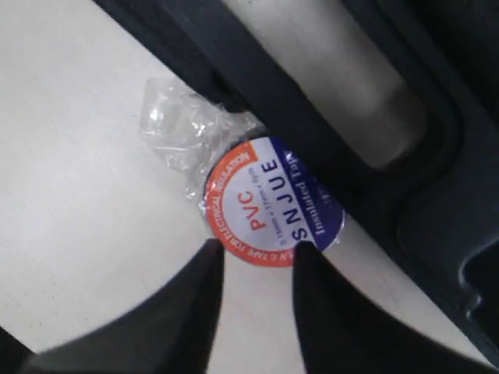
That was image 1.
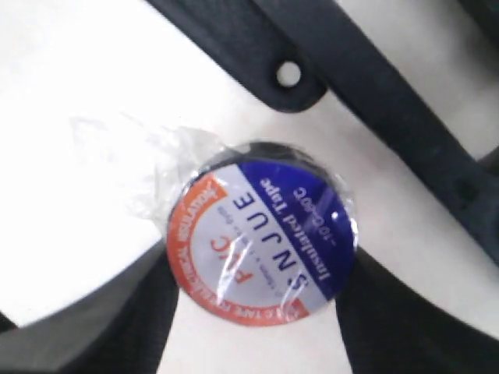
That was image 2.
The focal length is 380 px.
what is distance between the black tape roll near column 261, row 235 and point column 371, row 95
5.0 cm

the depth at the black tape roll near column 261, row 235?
9.7 cm

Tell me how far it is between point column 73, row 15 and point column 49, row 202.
6.9 cm

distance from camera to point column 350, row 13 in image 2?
11.2 cm

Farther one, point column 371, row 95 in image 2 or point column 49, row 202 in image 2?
Point column 49, row 202 in image 2

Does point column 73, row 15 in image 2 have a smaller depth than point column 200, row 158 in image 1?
Yes

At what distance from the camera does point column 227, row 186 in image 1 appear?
12.8 cm

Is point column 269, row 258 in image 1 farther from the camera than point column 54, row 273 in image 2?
No

